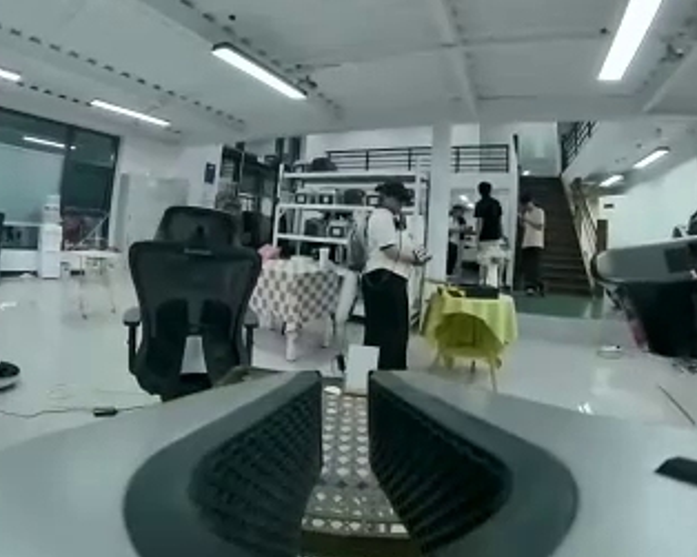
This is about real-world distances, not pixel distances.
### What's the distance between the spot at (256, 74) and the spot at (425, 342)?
Around 324cm

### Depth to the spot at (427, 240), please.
Around 420cm

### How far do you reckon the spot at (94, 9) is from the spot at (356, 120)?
Around 355cm

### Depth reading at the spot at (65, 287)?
Around 408cm

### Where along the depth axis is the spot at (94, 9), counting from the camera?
Around 188cm

